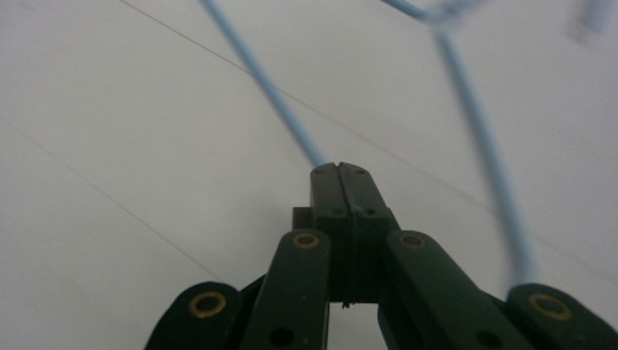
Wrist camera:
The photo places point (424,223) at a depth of 14.4cm.
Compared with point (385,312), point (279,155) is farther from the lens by 8.3cm.
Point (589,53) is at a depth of 16.5cm.
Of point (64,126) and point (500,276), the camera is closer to point (500,276).
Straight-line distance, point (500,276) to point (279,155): 11.3cm.
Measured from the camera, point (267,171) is 15.4cm away.
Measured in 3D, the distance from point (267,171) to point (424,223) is 7.7cm.
